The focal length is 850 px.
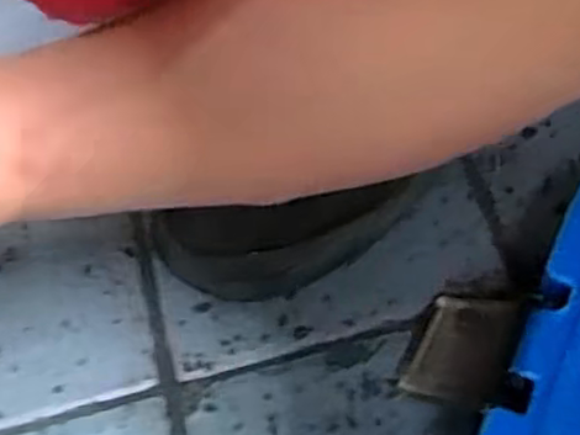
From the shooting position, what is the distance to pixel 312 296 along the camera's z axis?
1.227ft

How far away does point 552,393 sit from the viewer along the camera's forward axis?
0.293 metres

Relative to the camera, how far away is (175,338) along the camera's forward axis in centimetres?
37.2

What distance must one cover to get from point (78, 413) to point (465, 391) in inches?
6.28

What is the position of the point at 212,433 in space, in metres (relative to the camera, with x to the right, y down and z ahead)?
(-0.031, 0.086, 0.351)

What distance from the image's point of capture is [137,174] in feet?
0.835

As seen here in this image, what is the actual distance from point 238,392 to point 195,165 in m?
0.139

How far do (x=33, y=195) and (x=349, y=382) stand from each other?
16.0 centimetres

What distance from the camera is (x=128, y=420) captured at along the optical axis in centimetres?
35.4

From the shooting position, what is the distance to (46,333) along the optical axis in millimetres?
377

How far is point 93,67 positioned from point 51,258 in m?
0.160

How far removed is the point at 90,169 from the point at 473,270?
190mm

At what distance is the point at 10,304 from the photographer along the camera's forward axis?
0.385m

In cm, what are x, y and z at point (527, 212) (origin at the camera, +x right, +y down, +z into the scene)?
(11.0, -0.3, 39.3)

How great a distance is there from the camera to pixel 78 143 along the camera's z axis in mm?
255

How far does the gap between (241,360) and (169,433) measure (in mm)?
41

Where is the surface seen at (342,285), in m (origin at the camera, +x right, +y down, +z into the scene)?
(0.023, 0.029, 0.375)

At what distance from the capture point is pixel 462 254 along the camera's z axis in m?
0.382
